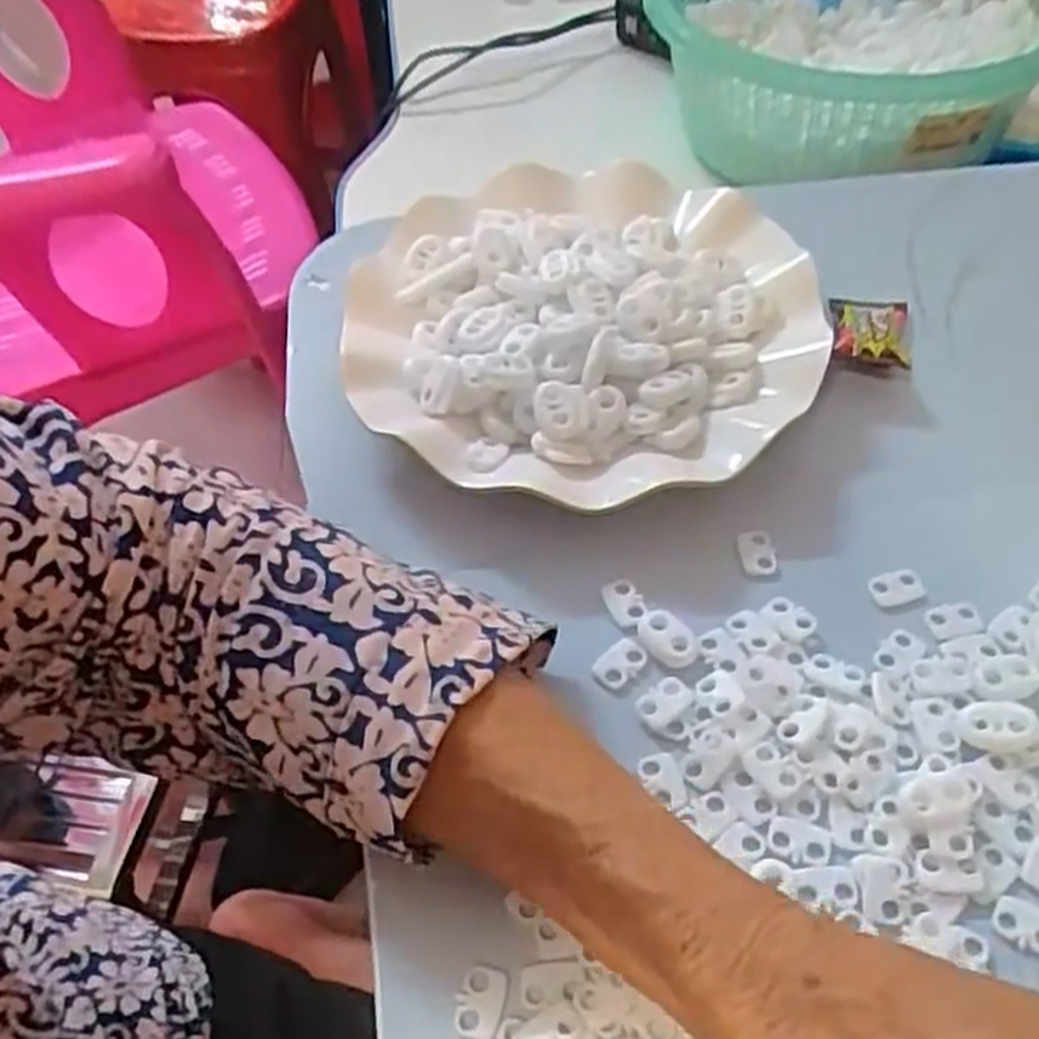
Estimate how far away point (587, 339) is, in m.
0.364
